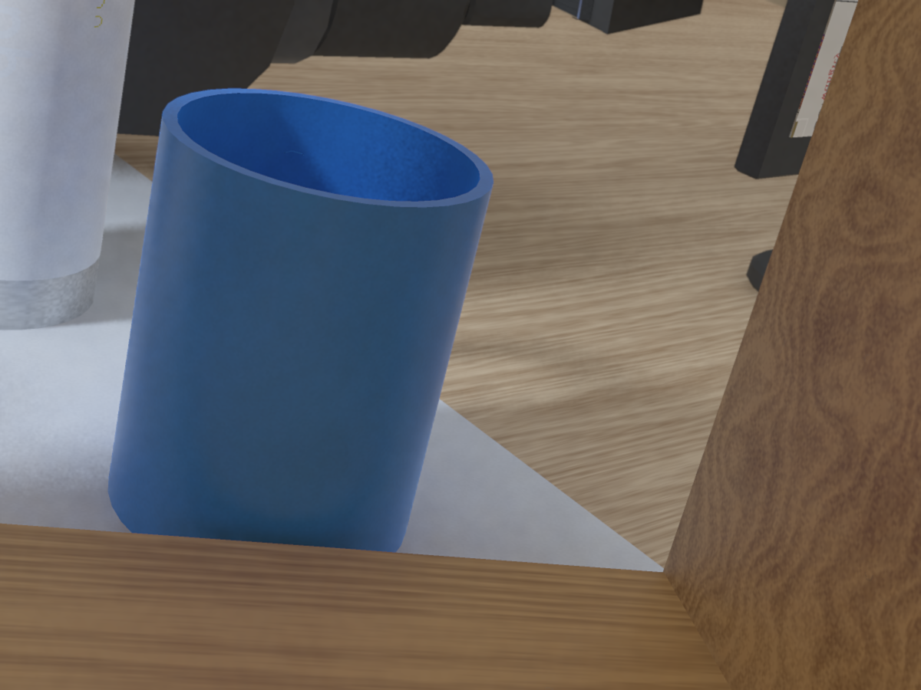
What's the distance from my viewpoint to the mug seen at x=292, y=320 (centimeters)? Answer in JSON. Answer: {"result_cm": 28.1}
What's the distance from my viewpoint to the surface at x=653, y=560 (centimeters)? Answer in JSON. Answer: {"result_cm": 35.6}
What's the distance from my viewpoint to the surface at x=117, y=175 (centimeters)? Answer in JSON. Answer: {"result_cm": 51.7}
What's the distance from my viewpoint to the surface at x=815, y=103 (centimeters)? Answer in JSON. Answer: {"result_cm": 37.7}
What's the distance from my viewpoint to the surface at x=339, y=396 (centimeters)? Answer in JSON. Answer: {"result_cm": 29.1}
